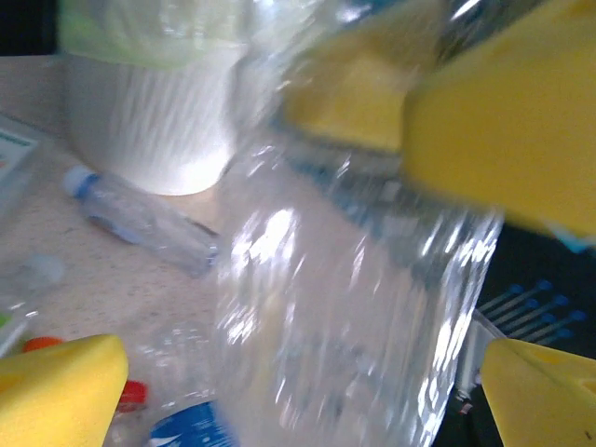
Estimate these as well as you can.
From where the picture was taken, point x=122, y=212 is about 17.0 in away.
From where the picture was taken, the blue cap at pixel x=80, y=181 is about 16.2 in away.
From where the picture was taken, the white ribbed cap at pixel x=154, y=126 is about 15.4 in away.
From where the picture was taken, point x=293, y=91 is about 5.6 in away.
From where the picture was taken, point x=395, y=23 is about 5.3 in away.
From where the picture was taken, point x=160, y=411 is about 12.7 in away.
